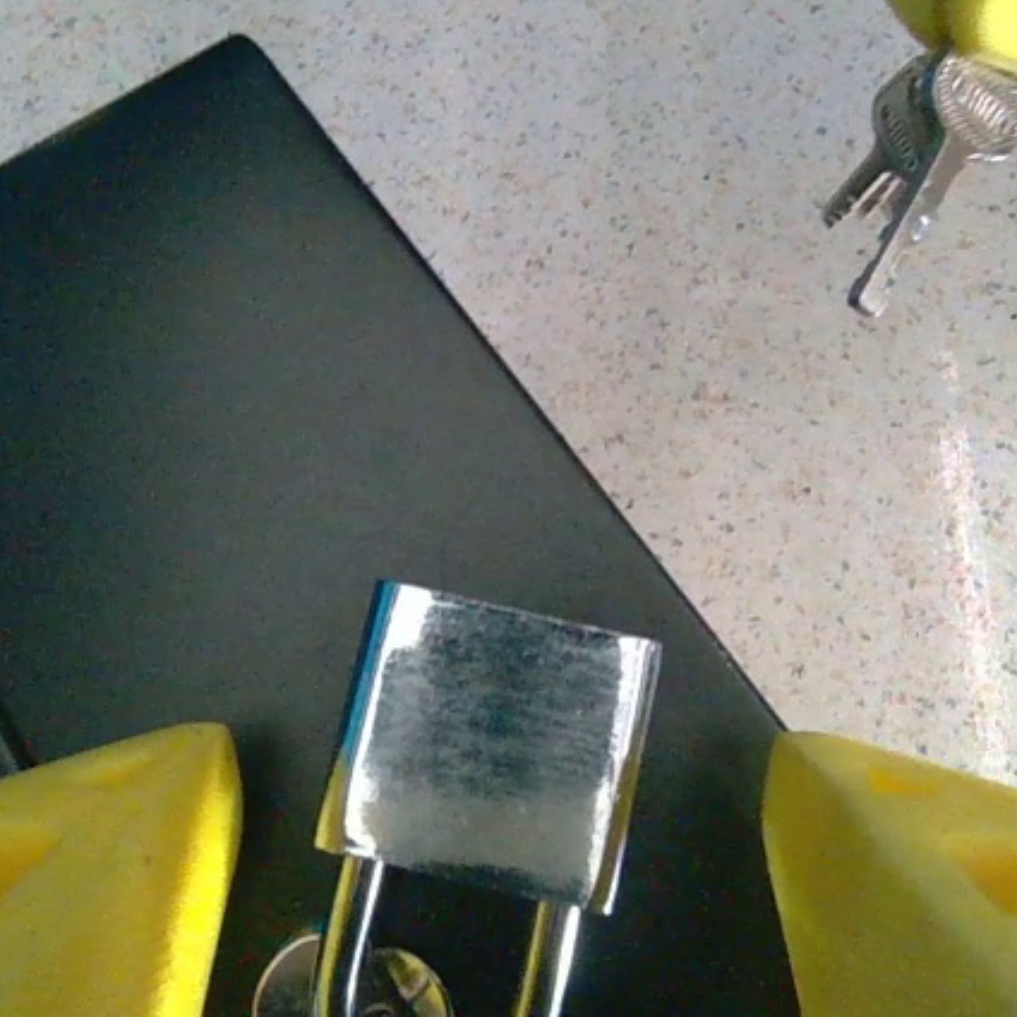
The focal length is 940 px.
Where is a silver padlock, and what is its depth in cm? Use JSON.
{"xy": [488, 742], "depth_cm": 8.3}
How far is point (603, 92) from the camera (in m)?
0.33
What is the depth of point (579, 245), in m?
0.31
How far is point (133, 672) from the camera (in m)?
0.11
